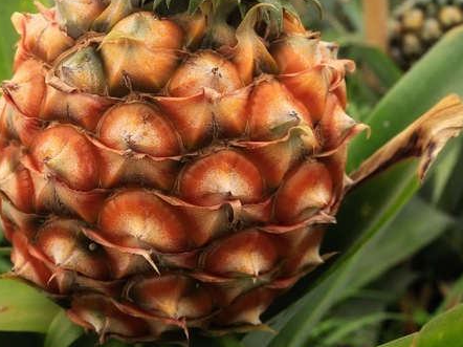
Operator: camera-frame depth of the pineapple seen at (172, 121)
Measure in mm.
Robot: 333 millimeters or so.
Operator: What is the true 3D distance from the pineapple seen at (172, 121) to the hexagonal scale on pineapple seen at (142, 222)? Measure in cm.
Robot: Roughly 4.0 centimeters in a straight line.
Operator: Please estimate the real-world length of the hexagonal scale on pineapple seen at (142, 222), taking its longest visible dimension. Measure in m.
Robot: About 0.035 meters.
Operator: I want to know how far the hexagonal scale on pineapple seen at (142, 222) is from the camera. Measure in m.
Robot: Roughly 0.332 meters.
